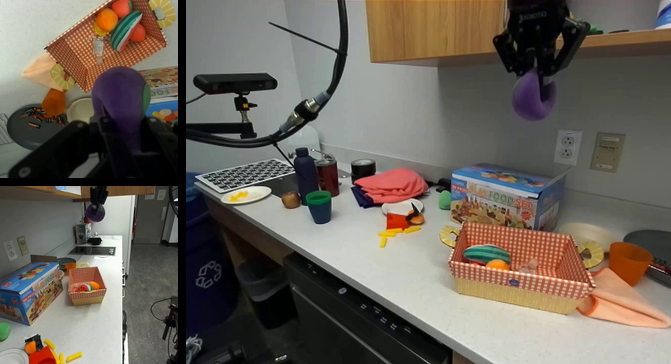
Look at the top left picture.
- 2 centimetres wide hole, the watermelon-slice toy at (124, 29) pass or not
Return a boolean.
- False
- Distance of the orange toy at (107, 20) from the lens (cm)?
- The camera is 45.5 centimetres from the orange toy at (107, 20).
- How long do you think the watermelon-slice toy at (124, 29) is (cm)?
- Probably 11.3 centimetres.
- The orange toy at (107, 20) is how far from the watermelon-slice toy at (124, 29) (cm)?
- Approximately 5.1 centimetres.
